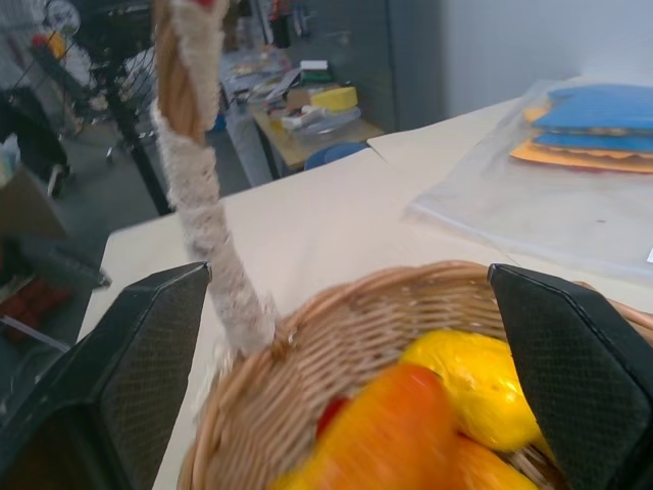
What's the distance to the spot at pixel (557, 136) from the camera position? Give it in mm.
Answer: 491
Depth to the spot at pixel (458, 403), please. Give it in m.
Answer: 0.191
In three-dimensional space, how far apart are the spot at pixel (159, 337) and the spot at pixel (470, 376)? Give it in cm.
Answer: 16.5
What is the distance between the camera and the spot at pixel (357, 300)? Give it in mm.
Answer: 219
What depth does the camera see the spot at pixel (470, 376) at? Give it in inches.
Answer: 7.6
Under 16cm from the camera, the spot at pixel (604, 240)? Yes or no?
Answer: No.
